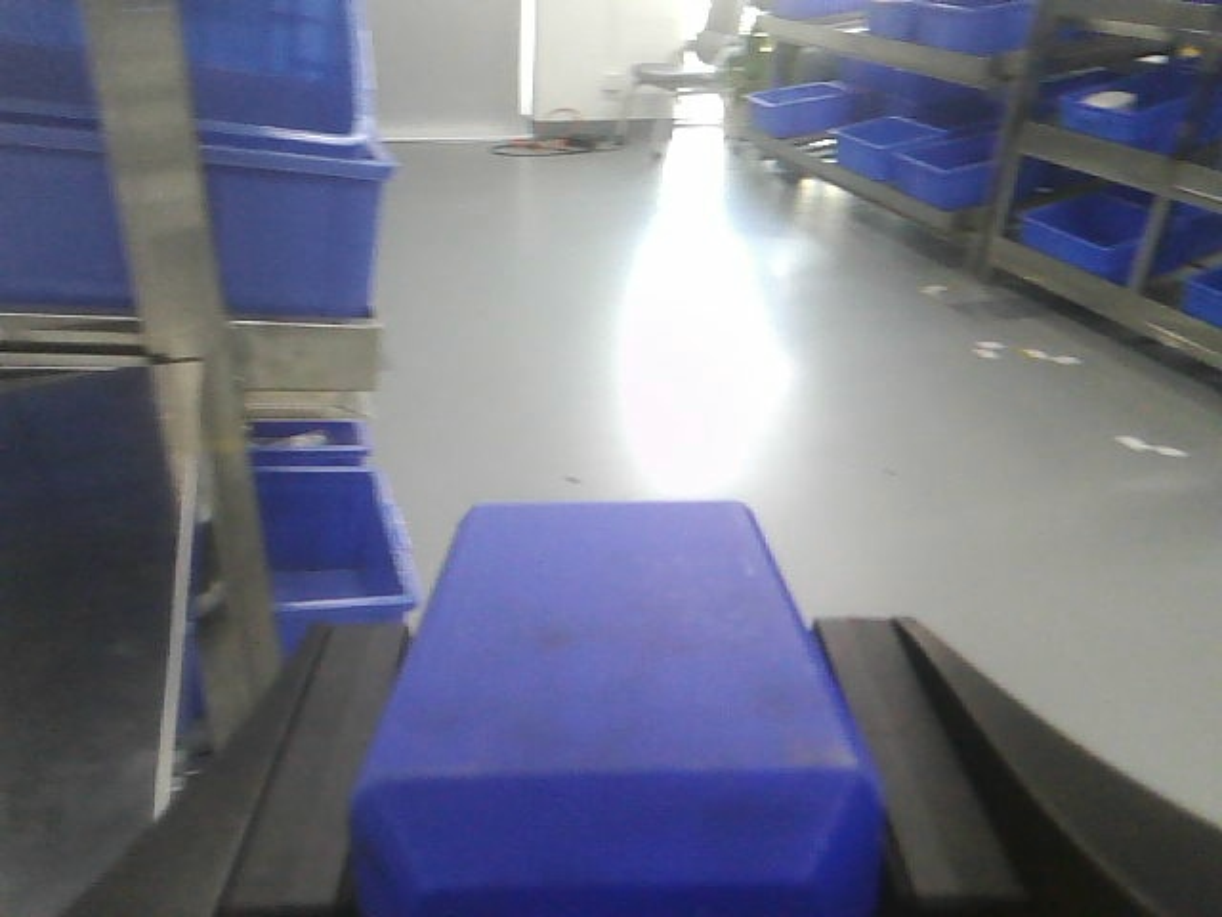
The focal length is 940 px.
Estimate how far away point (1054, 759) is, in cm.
8.1
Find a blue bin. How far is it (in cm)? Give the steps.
Pixel: (617, 734)
Endpoints: (386, 709), (846, 709)
Size in the image = 846 - 386 = 460 px
True size ≈ 4.0 cm
Depth = focal length · true size / size in the image = 940 · 4.0 / 460 = 8.2 cm
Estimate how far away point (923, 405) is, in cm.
273.0
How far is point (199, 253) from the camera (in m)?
0.752
